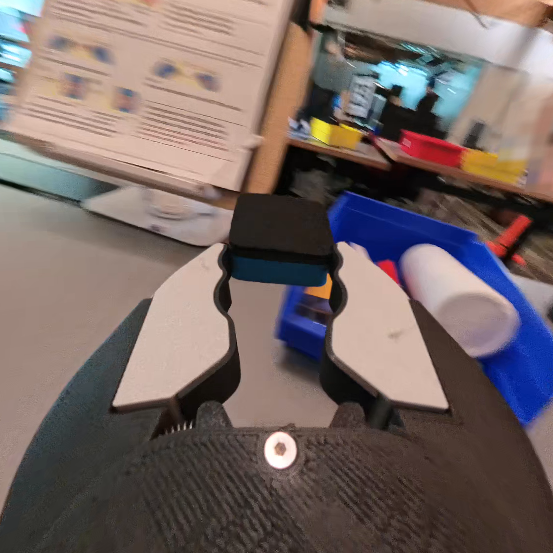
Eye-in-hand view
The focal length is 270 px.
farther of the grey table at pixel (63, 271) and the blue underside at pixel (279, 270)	the grey table
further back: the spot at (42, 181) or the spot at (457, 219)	the spot at (457, 219)
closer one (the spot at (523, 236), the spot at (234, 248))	the spot at (234, 248)
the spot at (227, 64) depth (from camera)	31 cm
